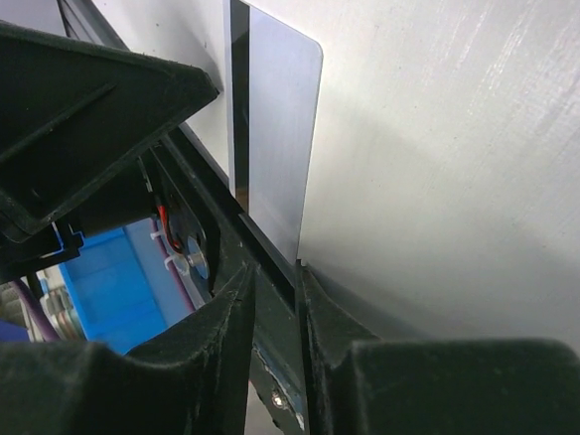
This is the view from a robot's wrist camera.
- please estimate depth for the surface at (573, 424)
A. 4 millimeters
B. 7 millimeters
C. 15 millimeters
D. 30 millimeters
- D
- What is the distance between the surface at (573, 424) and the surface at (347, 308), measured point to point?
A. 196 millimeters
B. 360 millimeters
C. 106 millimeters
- C
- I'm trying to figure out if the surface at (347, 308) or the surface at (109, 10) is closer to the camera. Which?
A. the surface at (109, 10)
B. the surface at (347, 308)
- B
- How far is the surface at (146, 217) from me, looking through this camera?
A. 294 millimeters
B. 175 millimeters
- A
